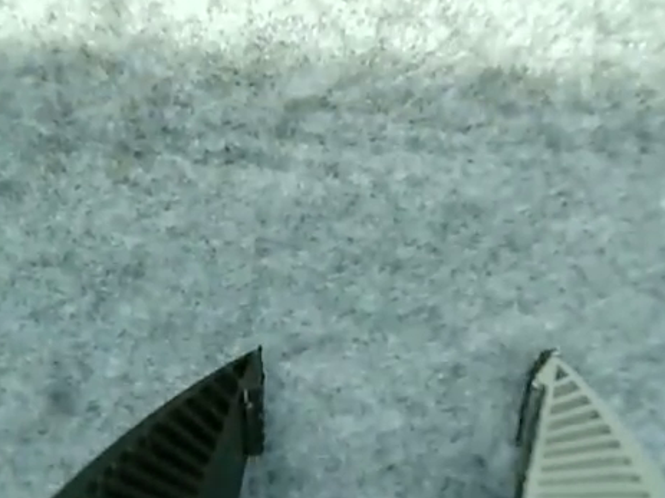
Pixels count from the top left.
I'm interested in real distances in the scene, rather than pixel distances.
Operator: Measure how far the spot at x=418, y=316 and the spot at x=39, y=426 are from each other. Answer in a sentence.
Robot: The spot at x=39, y=426 lies at a distance from the spot at x=418, y=316 of about 3.0 in.
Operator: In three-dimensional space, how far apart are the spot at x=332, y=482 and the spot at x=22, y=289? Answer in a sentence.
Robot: The direct distance between the spot at x=332, y=482 and the spot at x=22, y=289 works out to 2.8 in.
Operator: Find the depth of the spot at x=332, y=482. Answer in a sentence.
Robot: The scene depth at the spot at x=332, y=482 is 4.9 in.
